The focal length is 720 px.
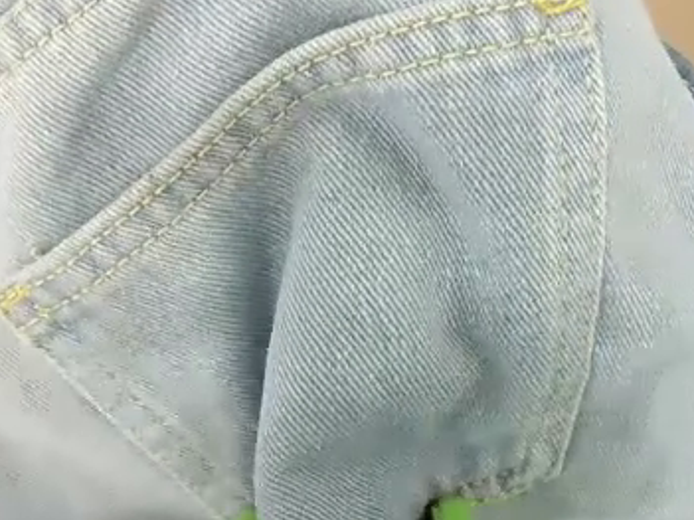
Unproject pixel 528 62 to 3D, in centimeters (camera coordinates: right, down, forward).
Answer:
(2.9, -3.2, 10.9)

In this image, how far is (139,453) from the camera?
0.134 metres

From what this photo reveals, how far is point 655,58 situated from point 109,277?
104mm

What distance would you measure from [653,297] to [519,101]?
0.045m

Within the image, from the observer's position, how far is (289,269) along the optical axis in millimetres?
117

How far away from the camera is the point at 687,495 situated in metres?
0.134

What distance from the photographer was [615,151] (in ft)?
0.384

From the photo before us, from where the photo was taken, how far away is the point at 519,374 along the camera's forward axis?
12.5 cm

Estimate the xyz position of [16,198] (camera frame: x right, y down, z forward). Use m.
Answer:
(-0.057, -0.011, 0.114)

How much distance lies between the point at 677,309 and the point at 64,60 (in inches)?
4.63

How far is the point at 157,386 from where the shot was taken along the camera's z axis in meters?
0.126

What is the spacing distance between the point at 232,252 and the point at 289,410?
0.093 feet

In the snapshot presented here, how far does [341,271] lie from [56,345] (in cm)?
5.4

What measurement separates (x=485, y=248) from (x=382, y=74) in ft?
0.108

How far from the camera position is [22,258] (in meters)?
0.118

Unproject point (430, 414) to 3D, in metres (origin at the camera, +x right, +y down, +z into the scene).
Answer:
(0.015, 0.027, 0.123)

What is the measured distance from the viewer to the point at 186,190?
0.114 metres

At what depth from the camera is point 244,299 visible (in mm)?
123
